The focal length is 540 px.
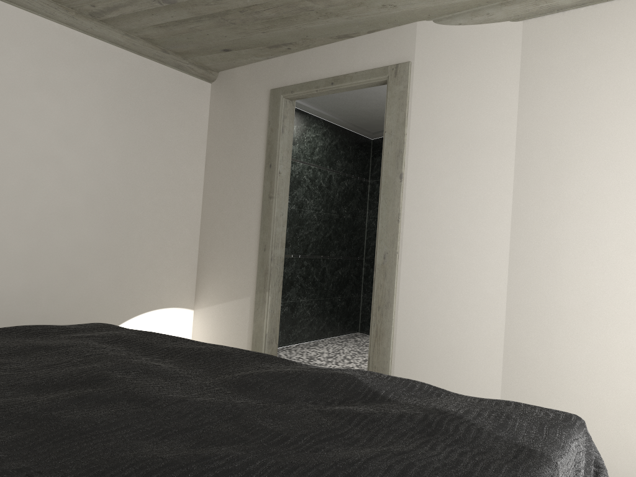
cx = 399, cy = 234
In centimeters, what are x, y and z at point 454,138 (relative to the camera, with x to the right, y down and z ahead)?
(36, -63, 355)

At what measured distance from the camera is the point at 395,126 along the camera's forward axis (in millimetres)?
3764

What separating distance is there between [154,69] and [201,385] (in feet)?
12.9

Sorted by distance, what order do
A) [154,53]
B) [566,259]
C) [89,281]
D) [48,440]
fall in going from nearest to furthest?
1. [48,440]
2. [566,259]
3. [89,281]
4. [154,53]

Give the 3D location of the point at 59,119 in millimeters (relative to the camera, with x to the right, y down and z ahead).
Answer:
(-2490, -842, 3975)

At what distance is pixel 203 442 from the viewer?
1128 millimetres

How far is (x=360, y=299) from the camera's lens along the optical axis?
7.80 meters

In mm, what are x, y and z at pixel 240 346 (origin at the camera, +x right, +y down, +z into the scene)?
(-1370, 970, 4681)

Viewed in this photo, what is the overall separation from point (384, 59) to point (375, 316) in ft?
5.99

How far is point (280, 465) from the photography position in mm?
1002

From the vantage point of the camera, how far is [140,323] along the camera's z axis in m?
4.65

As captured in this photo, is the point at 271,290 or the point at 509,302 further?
the point at 271,290

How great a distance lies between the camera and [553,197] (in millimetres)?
3187

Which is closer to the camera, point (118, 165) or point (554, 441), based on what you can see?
point (554, 441)

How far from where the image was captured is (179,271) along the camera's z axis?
4984 millimetres

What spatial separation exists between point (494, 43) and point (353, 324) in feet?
16.6

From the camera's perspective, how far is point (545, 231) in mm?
3205

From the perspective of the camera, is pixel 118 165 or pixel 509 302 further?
pixel 118 165

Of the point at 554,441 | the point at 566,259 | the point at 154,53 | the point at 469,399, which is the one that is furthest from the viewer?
the point at 154,53

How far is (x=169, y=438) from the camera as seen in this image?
1151 millimetres

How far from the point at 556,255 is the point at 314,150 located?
4.21 m

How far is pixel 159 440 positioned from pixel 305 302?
5.58 metres

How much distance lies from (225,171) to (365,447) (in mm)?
4241
